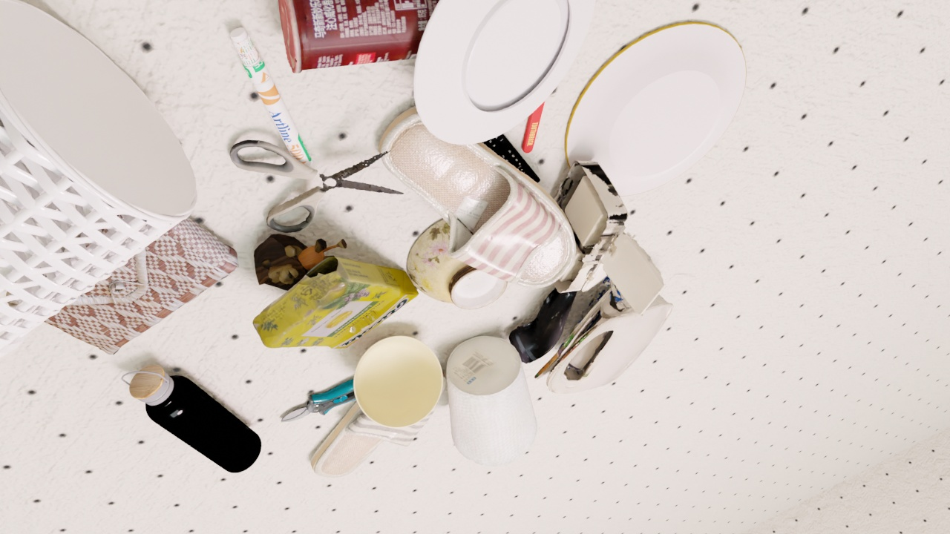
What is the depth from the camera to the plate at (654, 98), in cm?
78.2
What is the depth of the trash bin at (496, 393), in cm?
99.5
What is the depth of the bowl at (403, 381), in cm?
91.0
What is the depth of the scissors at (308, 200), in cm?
66.2
